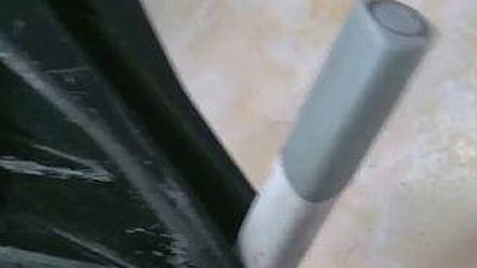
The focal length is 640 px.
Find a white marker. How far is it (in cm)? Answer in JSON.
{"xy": [386, 34], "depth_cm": 8.0}
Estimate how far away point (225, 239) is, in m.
0.12
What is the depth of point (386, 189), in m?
0.26
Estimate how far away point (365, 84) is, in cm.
8.4
